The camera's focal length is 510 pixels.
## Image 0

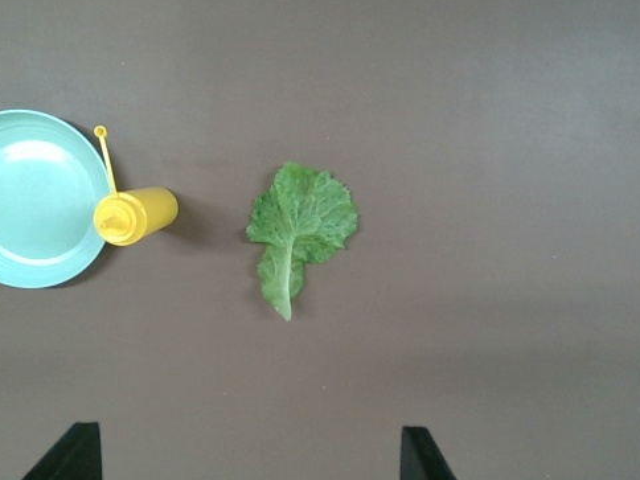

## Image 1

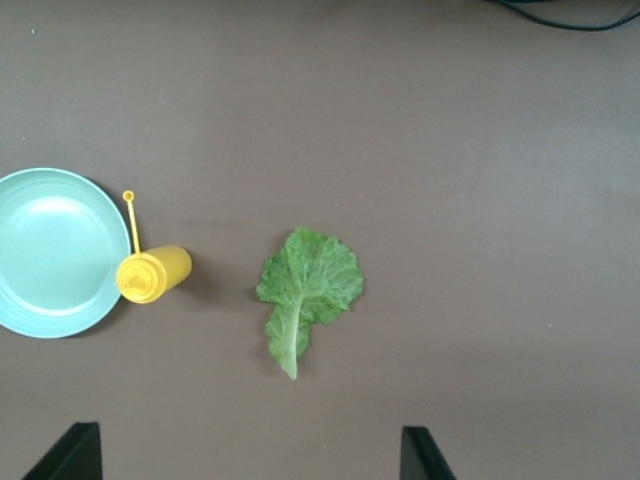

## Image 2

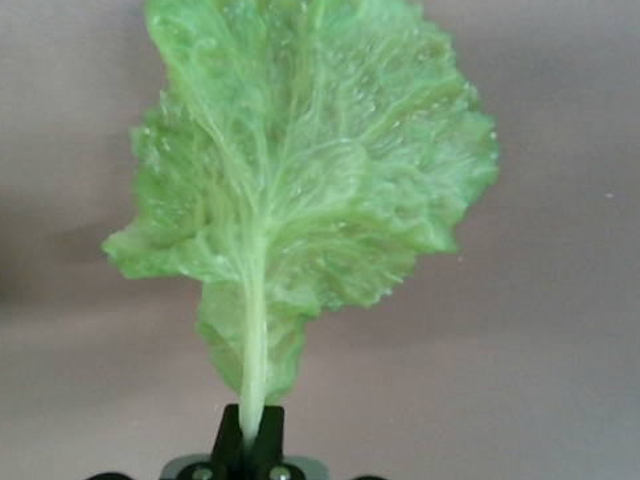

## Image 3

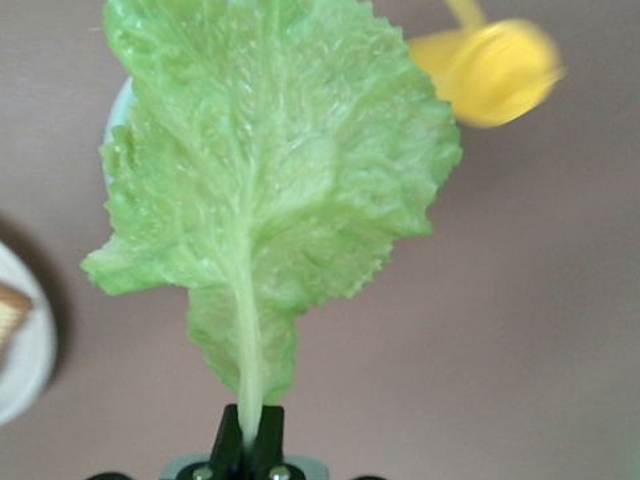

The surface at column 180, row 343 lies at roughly 43 centimetres from the camera.
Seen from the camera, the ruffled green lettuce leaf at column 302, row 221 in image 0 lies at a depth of 57 centimetres.
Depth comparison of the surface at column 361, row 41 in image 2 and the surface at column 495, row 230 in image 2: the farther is the surface at column 495, row 230 in image 2.
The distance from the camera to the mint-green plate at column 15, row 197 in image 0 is 56 centimetres.
